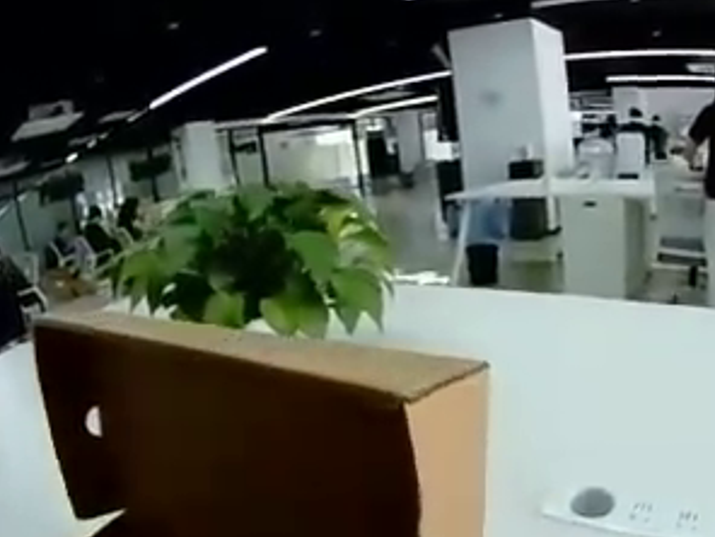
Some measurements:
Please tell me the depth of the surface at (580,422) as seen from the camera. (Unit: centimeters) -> 50.4cm
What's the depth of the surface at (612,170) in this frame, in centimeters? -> 476.1cm
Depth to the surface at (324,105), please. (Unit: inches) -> 226.6in
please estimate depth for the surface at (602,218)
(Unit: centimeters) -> 280.7cm
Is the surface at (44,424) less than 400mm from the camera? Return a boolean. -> False
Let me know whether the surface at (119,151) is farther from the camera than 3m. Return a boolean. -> True
